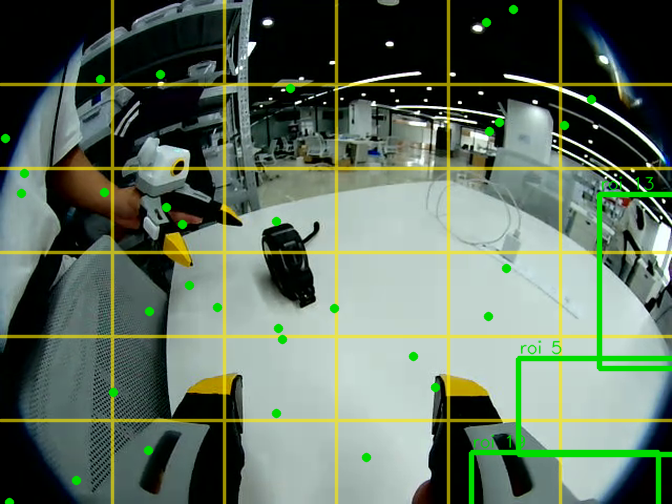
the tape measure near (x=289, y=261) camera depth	26.7cm
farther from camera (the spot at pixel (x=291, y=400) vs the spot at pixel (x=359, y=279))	The spot at pixel (x=359, y=279)
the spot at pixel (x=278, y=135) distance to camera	476.8cm
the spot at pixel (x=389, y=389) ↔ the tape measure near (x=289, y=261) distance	18.3cm
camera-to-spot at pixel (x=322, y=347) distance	22.8cm
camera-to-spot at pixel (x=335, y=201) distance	60.7cm
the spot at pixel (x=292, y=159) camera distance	484.9cm
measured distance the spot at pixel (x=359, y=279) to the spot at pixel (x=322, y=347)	12.4cm
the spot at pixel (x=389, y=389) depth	18.6cm
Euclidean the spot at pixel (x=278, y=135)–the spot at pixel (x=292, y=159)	81.0cm
